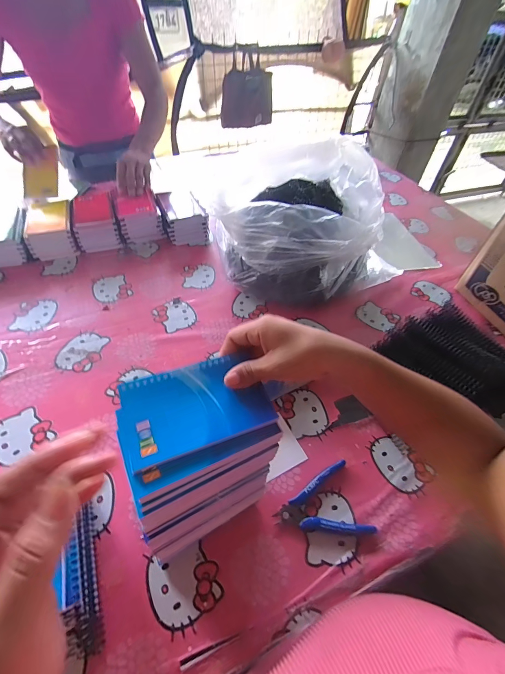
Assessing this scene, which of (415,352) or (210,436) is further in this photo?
(415,352)

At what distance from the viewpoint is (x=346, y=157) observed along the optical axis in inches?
26.10

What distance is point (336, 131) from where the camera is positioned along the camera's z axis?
6.371 feet

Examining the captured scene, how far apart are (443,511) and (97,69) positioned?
1344 mm

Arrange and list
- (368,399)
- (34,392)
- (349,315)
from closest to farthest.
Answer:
(368,399) < (34,392) < (349,315)

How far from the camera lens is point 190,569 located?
372mm

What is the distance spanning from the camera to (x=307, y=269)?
1.944 ft

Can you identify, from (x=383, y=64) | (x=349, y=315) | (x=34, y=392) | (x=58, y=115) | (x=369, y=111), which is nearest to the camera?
(x=34, y=392)

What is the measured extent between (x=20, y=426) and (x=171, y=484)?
0.33 meters

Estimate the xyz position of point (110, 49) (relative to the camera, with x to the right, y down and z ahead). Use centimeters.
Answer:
(-41.4, -83.7, 89.6)

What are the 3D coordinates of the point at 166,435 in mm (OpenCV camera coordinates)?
(-75, 85, 281)

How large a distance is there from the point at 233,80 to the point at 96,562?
1916 millimetres

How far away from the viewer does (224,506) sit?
330 mm

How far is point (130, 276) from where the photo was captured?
2.258ft

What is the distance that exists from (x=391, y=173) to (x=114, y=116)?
96.7cm

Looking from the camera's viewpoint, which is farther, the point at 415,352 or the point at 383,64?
the point at 383,64

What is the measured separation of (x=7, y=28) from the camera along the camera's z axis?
799mm

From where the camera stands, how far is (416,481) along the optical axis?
44.6 cm

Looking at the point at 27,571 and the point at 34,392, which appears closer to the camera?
the point at 27,571

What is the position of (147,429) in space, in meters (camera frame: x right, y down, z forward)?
(-0.091, 0.079, 0.279)

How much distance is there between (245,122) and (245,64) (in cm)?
23.9

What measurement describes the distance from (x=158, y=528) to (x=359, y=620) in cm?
17.9

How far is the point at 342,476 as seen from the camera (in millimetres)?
447
